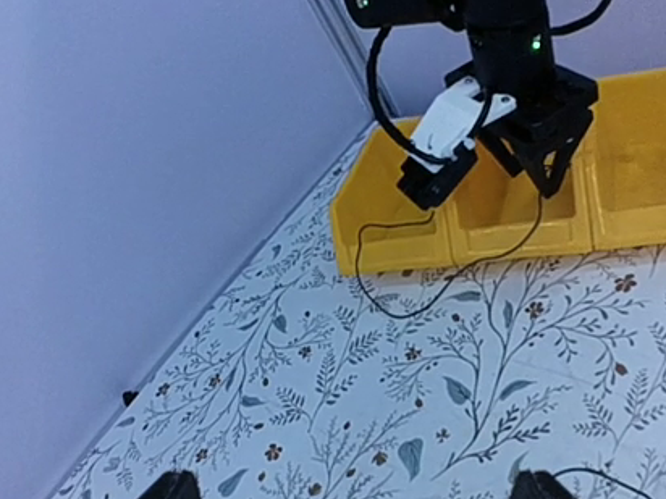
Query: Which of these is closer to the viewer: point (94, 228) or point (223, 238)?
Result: point (94, 228)
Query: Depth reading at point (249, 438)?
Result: 46.3 cm
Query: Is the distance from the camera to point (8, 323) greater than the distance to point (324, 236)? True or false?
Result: false
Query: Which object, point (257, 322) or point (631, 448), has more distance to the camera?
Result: point (257, 322)
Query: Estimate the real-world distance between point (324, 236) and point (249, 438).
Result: 26.3 cm
